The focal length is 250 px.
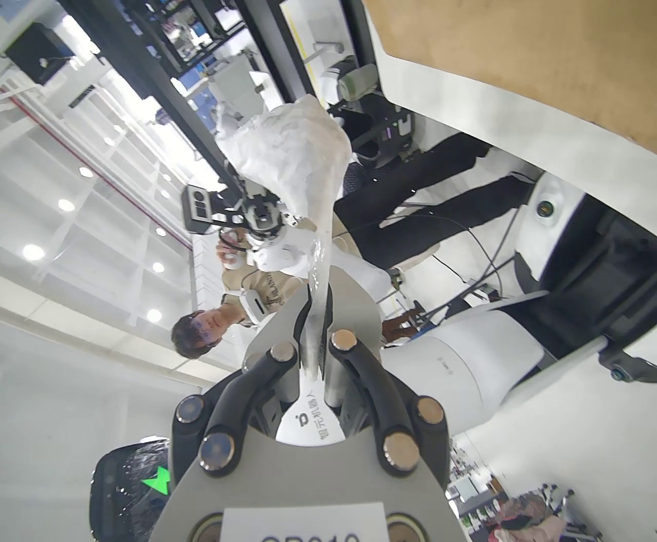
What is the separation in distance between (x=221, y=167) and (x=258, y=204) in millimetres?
456

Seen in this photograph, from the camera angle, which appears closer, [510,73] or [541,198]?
[510,73]

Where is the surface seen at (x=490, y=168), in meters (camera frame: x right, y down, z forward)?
(0.864, -0.534, 1.209)

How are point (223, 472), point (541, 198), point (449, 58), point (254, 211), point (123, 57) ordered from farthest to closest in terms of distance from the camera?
point (541, 198)
point (123, 57)
point (254, 211)
point (449, 58)
point (223, 472)

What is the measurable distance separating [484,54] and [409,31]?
0.272ft

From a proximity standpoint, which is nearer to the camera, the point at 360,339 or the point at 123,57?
the point at 360,339

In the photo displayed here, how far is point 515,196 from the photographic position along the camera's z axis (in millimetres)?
1029

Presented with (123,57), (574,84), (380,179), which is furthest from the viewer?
(380,179)

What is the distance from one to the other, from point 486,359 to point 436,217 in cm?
66.0

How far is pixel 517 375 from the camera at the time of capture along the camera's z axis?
0.49 m

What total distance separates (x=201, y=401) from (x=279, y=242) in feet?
1.33

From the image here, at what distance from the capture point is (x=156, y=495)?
0.38 metres

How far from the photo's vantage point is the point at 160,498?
376 mm

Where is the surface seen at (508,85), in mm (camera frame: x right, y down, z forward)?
(144, -143, 172)

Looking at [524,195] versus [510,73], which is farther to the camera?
[524,195]

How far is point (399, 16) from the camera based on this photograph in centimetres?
20.6

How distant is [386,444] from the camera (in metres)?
0.06

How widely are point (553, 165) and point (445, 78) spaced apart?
240mm

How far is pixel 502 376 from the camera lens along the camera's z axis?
49.1 cm

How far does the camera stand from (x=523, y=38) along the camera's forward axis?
0.14m

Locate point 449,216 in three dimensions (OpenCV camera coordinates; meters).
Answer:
(0.539, -0.231, 1.017)

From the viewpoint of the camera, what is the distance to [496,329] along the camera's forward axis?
55.5cm

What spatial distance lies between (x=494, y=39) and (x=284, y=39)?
0.62m
